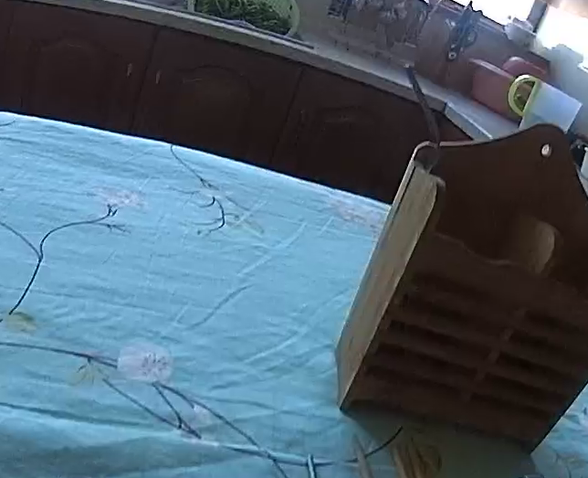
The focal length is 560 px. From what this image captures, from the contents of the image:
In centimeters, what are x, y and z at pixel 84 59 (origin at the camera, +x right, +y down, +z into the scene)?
(-48.3, -43.1, 120.8)

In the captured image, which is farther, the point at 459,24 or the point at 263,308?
the point at 459,24

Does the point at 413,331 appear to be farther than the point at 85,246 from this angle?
No

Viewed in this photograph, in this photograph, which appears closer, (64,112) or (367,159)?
(64,112)

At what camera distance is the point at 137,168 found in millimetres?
501

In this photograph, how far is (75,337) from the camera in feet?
0.939

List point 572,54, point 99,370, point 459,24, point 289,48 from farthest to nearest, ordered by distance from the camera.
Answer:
point 572,54 > point 459,24 > point 289,48 > point 99,370

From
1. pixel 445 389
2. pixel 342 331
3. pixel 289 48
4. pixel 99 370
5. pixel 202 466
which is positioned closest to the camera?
pixel 202 466

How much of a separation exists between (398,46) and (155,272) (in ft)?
4.899

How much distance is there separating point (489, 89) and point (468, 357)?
151.0cm

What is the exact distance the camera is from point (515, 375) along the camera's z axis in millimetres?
301

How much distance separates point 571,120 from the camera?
1241mm

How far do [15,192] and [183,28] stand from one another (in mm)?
921

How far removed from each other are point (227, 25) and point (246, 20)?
0.215 meters

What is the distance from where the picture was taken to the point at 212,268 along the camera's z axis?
39.4 cm

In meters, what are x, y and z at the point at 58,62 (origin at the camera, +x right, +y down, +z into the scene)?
(-0.546, -0.431, 1.201)

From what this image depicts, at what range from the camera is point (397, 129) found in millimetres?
1384

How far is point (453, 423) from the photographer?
0.320 metres

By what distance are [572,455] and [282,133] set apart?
1.126 metres

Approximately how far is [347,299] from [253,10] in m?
1.246

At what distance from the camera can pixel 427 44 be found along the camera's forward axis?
165.9cm

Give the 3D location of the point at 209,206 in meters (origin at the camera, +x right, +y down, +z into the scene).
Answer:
(-0.072, -0.029, 0.481)

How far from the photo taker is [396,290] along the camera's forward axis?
0.913ft
